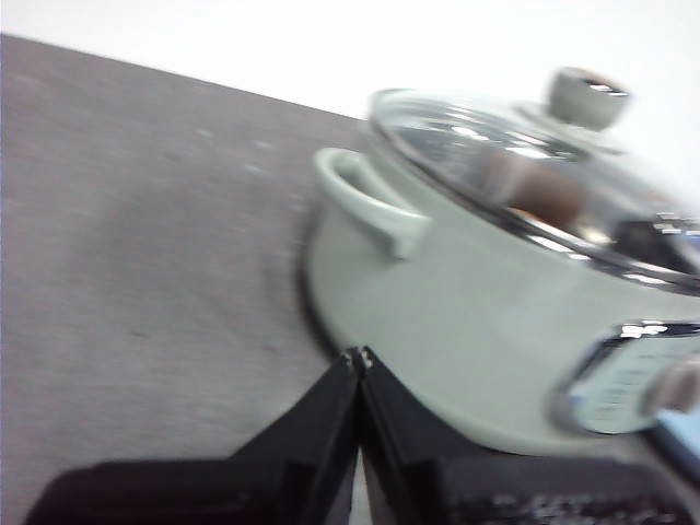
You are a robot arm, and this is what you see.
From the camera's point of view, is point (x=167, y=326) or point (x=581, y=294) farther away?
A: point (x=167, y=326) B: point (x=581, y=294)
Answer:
A: point (x=167, y=326)
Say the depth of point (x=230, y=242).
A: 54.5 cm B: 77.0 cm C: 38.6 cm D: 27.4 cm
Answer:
C: 38.6 cm
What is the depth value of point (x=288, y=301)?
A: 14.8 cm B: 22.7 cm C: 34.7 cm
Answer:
C: 34.7 cm
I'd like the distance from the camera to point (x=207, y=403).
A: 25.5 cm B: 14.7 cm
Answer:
A: 25.5 cm
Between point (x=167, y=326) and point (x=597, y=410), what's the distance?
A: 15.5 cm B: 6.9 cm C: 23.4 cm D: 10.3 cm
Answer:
C: 23.4 cm
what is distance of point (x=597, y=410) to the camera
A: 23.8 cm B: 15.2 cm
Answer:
A: 23.8 cm
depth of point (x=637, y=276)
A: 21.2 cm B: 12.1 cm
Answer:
A: 21.2 cm
